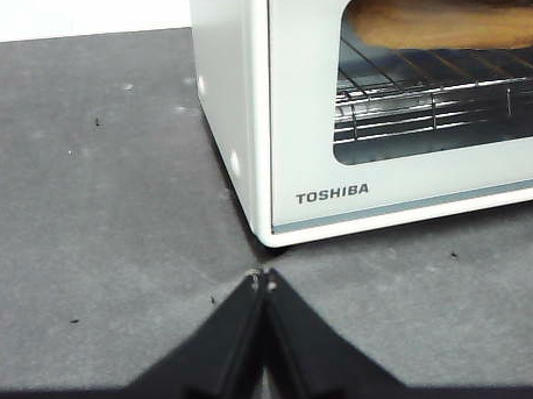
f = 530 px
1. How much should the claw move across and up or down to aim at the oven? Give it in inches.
right by 0.6 inches, then up by 0.8 inches
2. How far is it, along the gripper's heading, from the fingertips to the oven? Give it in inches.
5.3 inches
